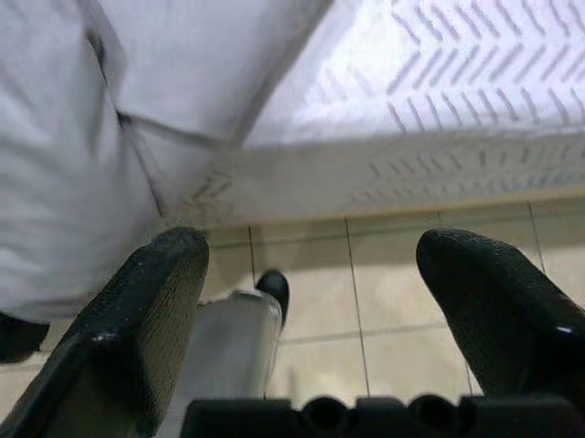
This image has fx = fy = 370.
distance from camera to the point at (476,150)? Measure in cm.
About 32.1 cm from the camera.
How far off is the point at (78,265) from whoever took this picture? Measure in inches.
I'd say 10.3 in.
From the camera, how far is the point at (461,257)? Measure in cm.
The point at (461,257) sits about 8.5 cm away.
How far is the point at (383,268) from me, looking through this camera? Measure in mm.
That's 674 mm.
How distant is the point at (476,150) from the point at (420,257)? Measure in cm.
It's about 25.7 cm.
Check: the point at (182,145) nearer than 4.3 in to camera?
no
